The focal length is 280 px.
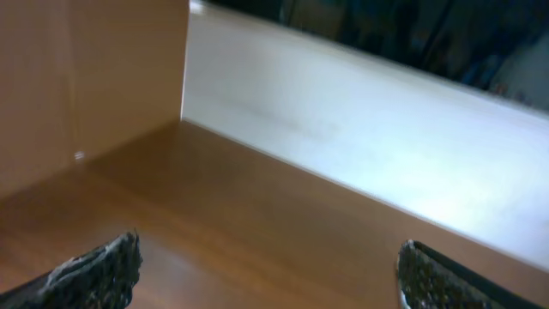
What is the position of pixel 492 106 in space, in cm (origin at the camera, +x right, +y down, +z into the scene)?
(55.4, -12.3, 70.2)

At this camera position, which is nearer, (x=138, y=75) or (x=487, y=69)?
(x=138, y=75)

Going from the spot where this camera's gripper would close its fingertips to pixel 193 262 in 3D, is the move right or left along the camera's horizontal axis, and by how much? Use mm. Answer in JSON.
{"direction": "left", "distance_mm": 150}

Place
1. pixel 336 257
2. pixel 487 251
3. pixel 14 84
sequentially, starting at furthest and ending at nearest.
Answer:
1. pixel 487 251
2. pixel 336 257
3. pixel 14 84

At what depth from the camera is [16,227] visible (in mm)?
468

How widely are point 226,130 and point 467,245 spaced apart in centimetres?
82.7

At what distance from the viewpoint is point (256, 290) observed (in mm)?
496

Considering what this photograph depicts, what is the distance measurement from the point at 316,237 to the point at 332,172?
0.302m

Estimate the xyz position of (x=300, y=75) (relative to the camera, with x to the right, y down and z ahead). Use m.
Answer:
(0.074, -0.234, 0.823)

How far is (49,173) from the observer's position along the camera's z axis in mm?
582

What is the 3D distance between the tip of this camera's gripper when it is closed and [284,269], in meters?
0.497

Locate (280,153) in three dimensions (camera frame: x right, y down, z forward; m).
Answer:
(0.018, -0.007, 0.944)

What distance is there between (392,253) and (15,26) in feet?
2.849

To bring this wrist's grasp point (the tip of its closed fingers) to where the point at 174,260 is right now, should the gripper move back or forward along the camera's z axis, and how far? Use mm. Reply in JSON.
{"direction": "forward", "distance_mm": 404}

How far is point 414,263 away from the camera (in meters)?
0.091

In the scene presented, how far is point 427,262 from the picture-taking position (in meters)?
0.083

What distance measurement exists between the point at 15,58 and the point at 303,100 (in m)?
0.648

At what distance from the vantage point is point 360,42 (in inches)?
67.73

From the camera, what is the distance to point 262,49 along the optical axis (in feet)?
2.704

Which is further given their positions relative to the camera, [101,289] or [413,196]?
[413,196]

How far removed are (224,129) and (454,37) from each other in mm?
1482

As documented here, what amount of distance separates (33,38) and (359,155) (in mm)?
806

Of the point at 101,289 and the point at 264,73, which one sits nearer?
the point at 101,289

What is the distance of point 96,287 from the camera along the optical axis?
73 mm

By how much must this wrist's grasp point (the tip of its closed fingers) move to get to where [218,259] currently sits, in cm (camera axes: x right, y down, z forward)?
(-10.8, 16.5, 43.3)

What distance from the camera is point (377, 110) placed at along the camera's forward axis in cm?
79.5

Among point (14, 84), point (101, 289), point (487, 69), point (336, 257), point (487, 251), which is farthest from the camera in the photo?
point (487, 69)
